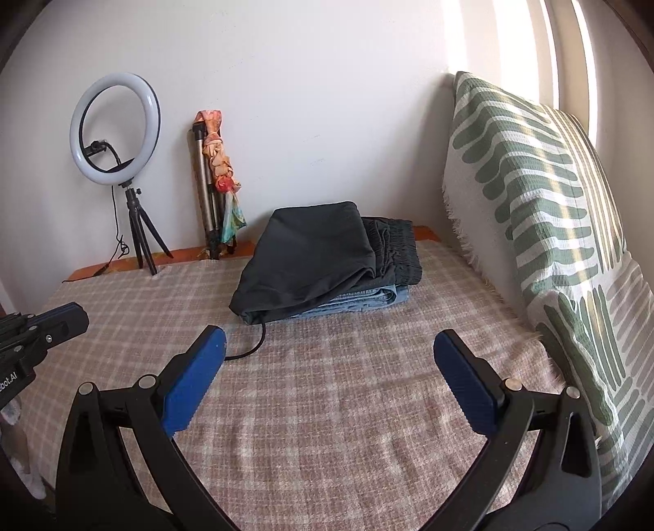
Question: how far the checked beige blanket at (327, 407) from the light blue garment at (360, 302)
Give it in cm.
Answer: 15.9 cm.

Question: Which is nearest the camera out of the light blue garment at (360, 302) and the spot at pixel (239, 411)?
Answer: The spot at pixel (239, 411).

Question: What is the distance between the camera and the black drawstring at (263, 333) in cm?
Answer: 32.1 cm.

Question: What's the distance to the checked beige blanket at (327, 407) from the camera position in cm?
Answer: 24.0 cm.

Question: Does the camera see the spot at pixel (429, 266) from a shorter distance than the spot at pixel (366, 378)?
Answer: No.

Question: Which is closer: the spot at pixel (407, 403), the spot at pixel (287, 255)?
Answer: The spot at pixel (407, 403).

